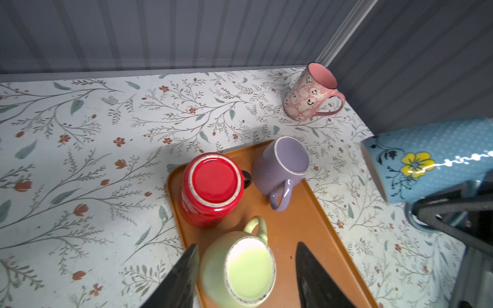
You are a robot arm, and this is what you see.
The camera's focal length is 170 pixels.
Moving the purple mug over to the yellow flower requires a horizontal shift in the frame to the right.
With the purple mug as reference, camera depth of the yellow flower: closer.
